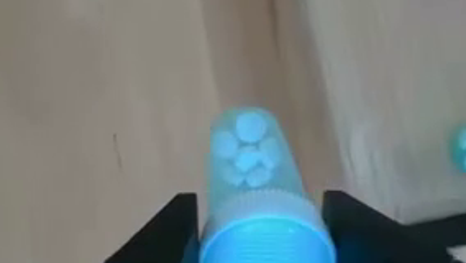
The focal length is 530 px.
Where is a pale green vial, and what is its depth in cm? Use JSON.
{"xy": [263, 247], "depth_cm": 9.3}
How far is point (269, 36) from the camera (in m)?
0.378
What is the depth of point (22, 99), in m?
0.370
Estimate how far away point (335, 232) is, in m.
0.092
